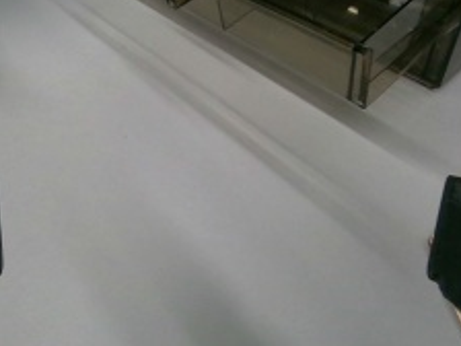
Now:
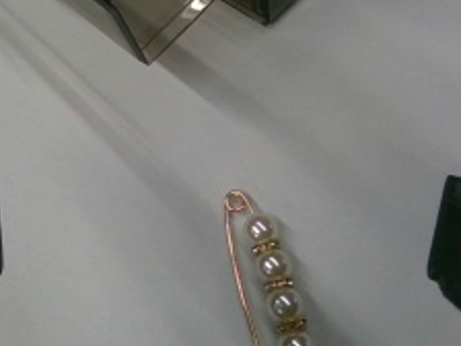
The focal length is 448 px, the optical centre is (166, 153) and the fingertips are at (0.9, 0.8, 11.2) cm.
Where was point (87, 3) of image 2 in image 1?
[313, 49]
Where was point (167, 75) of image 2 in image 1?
[342, 127]
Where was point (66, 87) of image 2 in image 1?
[237, 132]
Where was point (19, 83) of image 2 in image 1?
[187, 125]
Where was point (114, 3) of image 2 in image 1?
[364, 46]
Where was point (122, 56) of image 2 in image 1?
[298, 107]
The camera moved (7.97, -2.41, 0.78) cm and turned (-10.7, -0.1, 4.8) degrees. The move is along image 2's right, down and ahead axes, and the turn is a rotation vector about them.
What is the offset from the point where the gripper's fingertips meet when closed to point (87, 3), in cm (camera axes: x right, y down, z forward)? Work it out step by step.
Match in image 1: (313, 49)
Lens distortion: small
With the camera's turn undone = (313, 49) rotated by (10.7, 0.1, -4.8) degrees = (310, -58)
Parallax in x = 310 - 87 = 223 px
Pixels from centre = 310 - 166 = 144 px
Depth = (focal length * move right - pixels from centre * move ahead) / parallax = (448 * 7.97 - 144 * 0.78) / 223 = (3570.56 - 112.32) / 223 = 3458.24 / 223 = 15.5 cm
Right of the camera = (x - centre x) * depth / focal length = (87 - 166) * 15.5 / 448 = -2.7 cm
Down from the camera = (y - centre y) * depth / focal length = (3 - 153) * 15.5 / 448 = -5.2 cm
Offset = (right, down, depth) - fingertips = (-2.7, -5.2, 15.5) - (0.9, 0.8, 11.2) = (-3.6, -6.0, 4.3) cm
Between the fingers? no
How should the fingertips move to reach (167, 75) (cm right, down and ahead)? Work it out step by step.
Match in image 1: (342, 127)
Lens distortion: small
With the camera's turn undone = (342, 127) rotated by (10.7, 0.1, -4.8) degrees = (342, 26)
Parallax in x = 342 - 167 = 175 px
Pixels from centre = 342 - 166 = 176 px
Depth = (focal length * move right - pixels from centre * move ahead) / parallax = (448 * 7.97 - 176 * 0.78) / 175 = (3570.56 - 137.28) / 175 = 3433.28 / 175 = 19.6 cm
Right of the camera = (x - centre x) * depth / focal length = (167 - 166) * 19.6 / 448 = 0.0 cm
Down from the camera = (y - centre y) * depth / focal length = (75 - 153) * 19.6 / 448 = -3.4 cm
Offset = (right, down, depth) - fingertips = (0.0, -3.4, 19.6) - (0.9, 0.8, 11.2) = (-0.9, -4.2, 8.4) cm
Between the fingers? no
